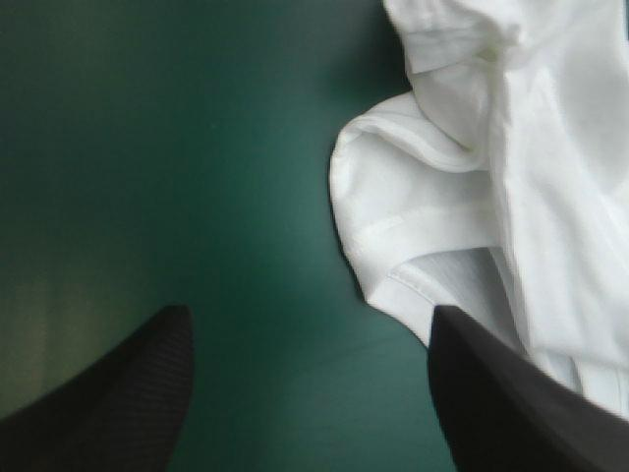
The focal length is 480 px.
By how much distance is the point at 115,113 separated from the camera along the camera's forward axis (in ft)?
0.837

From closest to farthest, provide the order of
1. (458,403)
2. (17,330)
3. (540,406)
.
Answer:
(540,406), (458,403), (17,330)

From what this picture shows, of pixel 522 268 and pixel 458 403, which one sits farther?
pixel 522 268

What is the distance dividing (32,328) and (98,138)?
9.9 centimetres

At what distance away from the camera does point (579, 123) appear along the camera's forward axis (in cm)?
25.4

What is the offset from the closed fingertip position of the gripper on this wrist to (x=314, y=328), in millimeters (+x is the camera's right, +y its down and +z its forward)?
(1, 28, 127)

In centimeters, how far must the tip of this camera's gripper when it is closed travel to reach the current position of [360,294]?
13.3

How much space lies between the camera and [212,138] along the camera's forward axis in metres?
0.256

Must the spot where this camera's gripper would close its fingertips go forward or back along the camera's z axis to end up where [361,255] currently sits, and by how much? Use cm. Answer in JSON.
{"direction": "forward", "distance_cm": 12.6}

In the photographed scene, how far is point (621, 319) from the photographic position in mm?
243

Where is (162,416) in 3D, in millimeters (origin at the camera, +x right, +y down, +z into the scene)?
(-30, 41, 98)

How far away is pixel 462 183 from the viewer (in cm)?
25.9

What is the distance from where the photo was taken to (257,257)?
0.250 metres

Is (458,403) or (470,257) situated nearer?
(458,403)

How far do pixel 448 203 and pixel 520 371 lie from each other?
0.179 meters

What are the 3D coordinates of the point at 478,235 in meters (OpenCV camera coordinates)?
(0.088, 0.012, 0.256)

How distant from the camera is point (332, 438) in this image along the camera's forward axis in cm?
24.0

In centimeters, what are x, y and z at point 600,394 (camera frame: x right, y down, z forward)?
(14.8, 9.3, 24.9)

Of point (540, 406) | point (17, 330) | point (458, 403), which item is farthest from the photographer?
point (17, 330)

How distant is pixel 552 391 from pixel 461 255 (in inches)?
7.13

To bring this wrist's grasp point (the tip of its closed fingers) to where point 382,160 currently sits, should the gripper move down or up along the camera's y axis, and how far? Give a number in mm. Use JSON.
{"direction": "up", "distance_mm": 59}

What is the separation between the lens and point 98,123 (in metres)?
0.254

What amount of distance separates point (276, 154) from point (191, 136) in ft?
0.150

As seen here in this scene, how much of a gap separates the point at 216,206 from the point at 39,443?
0.192 meters

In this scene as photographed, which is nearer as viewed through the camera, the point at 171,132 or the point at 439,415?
the point at 439,415

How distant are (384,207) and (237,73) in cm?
10.7

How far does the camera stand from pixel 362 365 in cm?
24.6
